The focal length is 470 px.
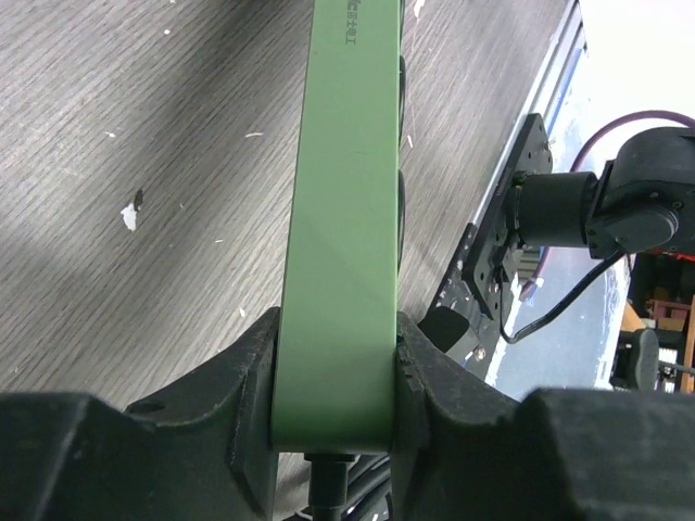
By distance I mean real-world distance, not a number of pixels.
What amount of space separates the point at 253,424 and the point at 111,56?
0.430ft

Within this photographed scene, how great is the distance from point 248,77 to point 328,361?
0.14 metres

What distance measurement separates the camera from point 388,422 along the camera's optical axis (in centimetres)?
10.4

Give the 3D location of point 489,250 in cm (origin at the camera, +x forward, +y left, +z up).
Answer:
(37.7, -11.3, 0.8)

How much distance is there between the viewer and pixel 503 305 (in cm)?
40.5

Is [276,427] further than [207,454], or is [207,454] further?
[276,427]

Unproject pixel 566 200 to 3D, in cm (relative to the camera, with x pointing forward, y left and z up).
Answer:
(36.9, -17.1, 4.7)

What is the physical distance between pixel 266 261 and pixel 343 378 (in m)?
0.11

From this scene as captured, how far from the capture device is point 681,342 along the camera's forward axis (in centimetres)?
274.7

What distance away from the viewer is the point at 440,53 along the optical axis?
0.32 metres

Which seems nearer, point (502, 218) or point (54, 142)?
point (54, 142)

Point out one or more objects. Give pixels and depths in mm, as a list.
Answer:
- strip (341, 195): 125 mm

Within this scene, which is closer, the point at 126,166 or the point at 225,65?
the point at 126,166

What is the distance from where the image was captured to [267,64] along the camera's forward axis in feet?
0.67

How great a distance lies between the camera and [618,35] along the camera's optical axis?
0.56m

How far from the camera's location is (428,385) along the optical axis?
3.32 inches

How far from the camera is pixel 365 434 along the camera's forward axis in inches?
4.03

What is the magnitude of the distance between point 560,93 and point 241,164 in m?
0.45
